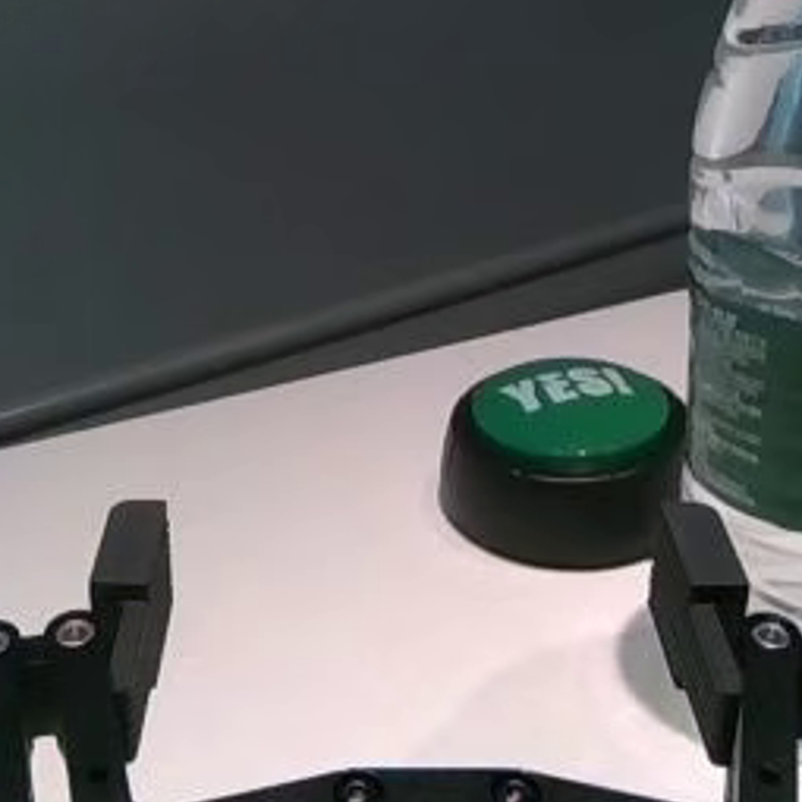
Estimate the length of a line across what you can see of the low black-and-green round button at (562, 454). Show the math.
Actual size ~ 7.1 cm
Endpoints: (540, 565), (582, 358)
Apparent size = sqrt((582 - 540)**2 + (565 - 358)**2) = 211 px
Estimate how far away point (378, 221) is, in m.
1.05
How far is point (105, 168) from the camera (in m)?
0.93
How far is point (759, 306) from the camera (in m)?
0.27
